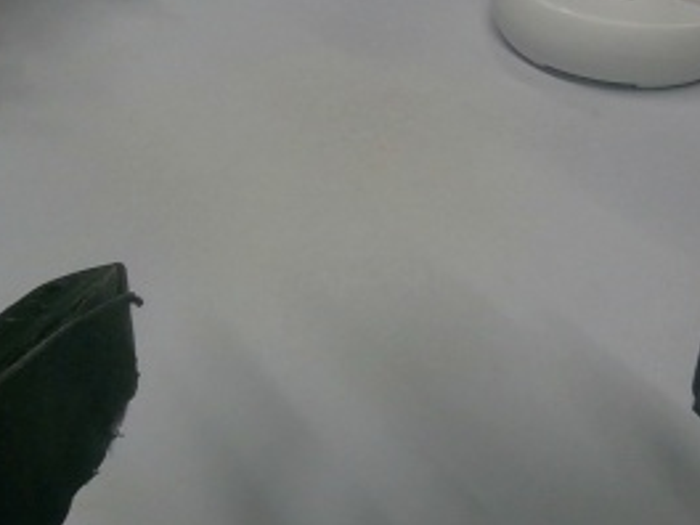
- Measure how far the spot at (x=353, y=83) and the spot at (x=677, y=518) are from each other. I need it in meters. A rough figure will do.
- It's about 0.20m.
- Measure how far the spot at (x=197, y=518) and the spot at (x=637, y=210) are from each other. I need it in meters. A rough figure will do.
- It's about 0.16m.
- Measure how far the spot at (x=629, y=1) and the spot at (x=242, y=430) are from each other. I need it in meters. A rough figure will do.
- It's about 0.22m.
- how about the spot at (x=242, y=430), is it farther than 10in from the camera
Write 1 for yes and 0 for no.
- 0
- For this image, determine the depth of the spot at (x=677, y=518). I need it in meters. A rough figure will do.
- 0.13m or so.
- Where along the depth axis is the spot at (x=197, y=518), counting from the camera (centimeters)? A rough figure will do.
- Its depth is about 14cm.
